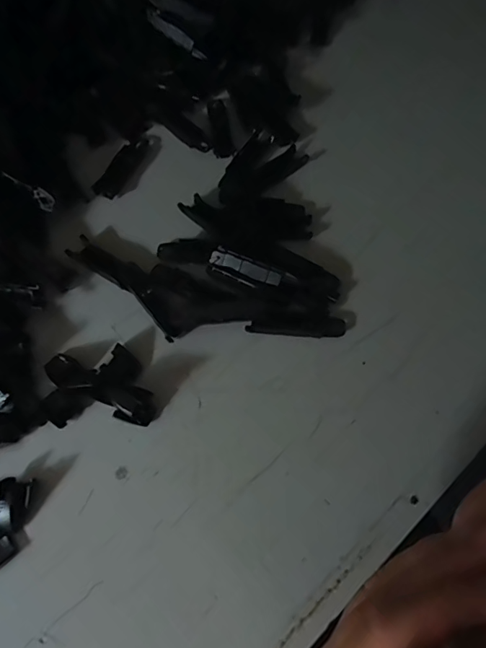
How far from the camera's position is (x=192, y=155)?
388mm

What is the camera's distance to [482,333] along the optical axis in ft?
1.033

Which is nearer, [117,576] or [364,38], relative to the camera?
[117,576]

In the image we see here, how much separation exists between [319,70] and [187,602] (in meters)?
0.444

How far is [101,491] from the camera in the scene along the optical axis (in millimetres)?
279

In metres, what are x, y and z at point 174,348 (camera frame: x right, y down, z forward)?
(-0.045, 0.016, 0.314)

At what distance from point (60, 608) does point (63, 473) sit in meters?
0.070

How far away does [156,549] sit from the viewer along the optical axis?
0.266 metres

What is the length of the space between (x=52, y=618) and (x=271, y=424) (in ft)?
0.514

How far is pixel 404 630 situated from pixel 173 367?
0.201 meters

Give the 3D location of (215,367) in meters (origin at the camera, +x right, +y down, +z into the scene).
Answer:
(-0.017, 0.028, 0.308)

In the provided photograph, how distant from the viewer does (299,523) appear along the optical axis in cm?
27.2

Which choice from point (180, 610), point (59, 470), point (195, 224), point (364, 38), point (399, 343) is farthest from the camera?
point (364, 38)

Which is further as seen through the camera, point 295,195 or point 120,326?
point 295,195

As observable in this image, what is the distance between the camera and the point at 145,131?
404 mm

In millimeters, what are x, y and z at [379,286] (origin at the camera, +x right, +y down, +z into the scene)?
(96, -26, 334)

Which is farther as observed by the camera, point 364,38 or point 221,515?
point 364,38

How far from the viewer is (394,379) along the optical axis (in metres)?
0.310

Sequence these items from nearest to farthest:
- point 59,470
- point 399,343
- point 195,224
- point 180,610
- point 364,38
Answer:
point 180,610
point 59,470
point 399,343
point 195,224
point 364,38

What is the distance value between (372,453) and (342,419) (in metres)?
0.027

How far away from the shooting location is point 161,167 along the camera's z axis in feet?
1.274

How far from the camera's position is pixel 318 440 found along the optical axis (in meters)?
0.292

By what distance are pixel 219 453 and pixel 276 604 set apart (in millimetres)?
85
